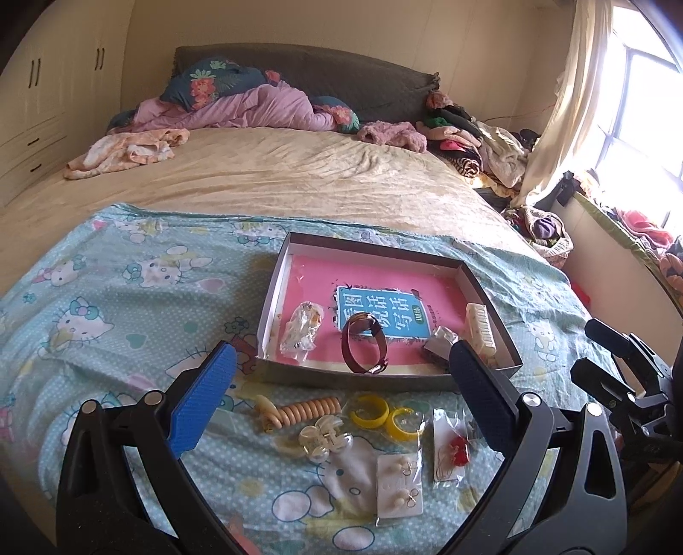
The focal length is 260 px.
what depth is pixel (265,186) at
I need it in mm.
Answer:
583 mm.
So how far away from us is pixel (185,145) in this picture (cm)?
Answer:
81.8 cm.
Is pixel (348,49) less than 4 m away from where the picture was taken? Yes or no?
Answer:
Yes.
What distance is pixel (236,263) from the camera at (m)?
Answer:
0.348 m.
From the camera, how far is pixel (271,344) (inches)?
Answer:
10.3 in.
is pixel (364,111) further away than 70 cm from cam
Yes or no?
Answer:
Yes.
